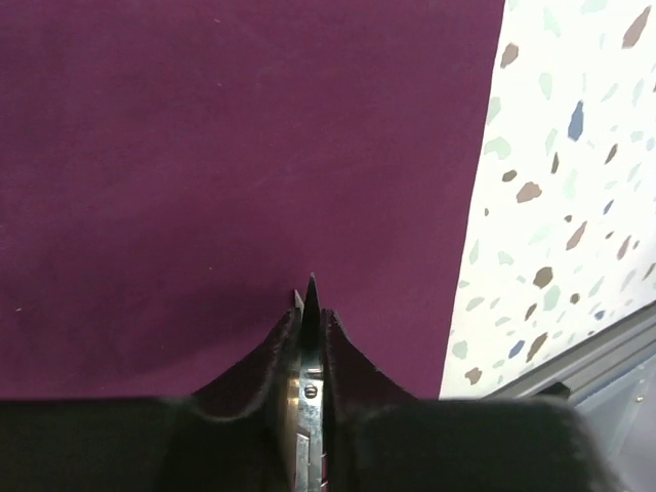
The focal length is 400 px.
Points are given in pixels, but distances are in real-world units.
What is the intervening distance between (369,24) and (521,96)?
3.56 inches

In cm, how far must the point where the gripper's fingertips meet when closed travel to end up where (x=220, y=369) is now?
4.6

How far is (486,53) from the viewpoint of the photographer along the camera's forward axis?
0.531ft

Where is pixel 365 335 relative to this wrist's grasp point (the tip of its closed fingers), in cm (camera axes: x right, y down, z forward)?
(2.3, 1.7, 4.6)

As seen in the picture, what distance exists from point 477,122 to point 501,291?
11.3 centimetres

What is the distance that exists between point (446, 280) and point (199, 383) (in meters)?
0.128

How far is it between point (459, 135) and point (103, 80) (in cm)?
13.4

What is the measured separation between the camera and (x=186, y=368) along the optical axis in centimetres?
15.1

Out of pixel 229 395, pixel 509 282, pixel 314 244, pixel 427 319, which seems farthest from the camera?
pixel 509 282

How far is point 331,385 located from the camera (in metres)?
0.080

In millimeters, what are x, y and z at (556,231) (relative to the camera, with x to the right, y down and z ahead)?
(136, -11, 245)

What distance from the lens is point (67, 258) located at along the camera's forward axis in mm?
116

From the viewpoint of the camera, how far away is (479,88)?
167 mm

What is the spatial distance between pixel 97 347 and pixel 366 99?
126 mm

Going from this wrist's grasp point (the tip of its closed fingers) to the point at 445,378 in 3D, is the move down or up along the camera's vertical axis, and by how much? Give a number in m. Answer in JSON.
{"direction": "down", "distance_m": 0.057}

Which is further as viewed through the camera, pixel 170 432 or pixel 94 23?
pixel 94 23

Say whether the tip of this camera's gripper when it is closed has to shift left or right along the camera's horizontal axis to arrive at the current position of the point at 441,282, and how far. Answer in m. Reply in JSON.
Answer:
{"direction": "right", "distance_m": 0.063}

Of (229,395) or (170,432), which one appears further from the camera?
(229,395)

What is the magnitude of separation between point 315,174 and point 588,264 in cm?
23.9

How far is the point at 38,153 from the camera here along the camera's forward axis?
4.05 inches

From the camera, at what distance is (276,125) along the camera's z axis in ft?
0.430

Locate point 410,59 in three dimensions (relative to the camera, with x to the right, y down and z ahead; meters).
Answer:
(0.028, -0.070, 0.146)

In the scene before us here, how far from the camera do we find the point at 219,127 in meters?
0.123

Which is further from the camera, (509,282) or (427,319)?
(509,282)

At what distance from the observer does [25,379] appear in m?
0.124

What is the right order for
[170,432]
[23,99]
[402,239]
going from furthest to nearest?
1. [402,239]
2. [23,99]
3. [170,432]

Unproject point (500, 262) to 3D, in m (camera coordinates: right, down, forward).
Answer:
(0.096, 0.008, 0.229)
